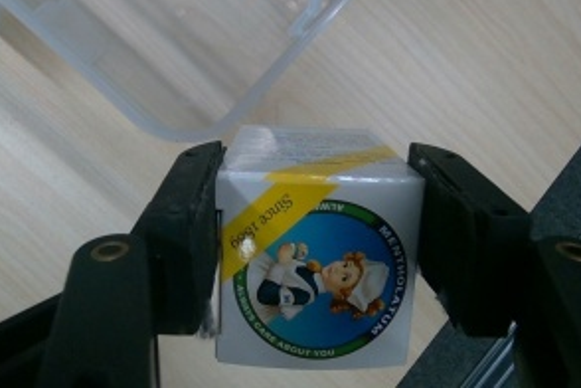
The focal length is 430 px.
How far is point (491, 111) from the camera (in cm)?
34.7
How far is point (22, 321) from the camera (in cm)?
6.3
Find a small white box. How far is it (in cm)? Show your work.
Pixel: (321, 194)
Endpoints: (222, 247), (415, 247)
Size in pixels = 415 - 222 = 193 px
Real size ≈ 3.8 cm
Depth = focal length × real size / size in pixels = 430 × 3.8 / 193 = 8.5 cm
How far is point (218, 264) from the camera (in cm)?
8.6
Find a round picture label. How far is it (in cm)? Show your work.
Pixel: (321, 288)
Endpoints: (264, 340), (393, 233)
Size in pixels = √((393 - 264)² + (340 - 233)²) = 168 px
Real size ≈ 3.4 cm
Depth = focal length × real size / size in pixels = 430 × 3.4 / 168 = 8.7 cm
